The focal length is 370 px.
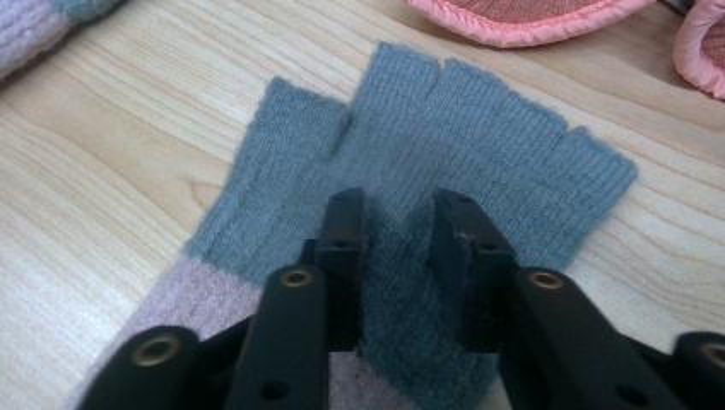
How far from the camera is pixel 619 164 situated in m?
0.111

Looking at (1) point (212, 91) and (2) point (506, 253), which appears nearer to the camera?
(2) point (506, 253)

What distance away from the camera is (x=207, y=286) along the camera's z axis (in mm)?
109

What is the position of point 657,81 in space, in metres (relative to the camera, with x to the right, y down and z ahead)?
(0.113, -0.047, 0.141)

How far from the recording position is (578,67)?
0.471 feet

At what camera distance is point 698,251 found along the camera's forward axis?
117mm

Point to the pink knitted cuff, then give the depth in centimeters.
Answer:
[216, 296], 10.4 centimeters

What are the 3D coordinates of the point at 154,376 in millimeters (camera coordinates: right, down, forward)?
(-28, 23, 49)

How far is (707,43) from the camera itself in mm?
123

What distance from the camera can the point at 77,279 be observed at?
0.115 meters

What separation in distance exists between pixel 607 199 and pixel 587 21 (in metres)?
0.069

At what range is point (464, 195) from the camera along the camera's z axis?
0.091 meters

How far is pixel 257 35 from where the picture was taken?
151mm

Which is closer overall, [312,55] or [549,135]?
[549,135]

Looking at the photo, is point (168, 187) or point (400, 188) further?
point (168, 187)

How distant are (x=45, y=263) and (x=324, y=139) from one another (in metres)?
0.097

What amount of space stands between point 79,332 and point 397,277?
9.6cm

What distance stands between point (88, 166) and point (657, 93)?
20.9 centimetres
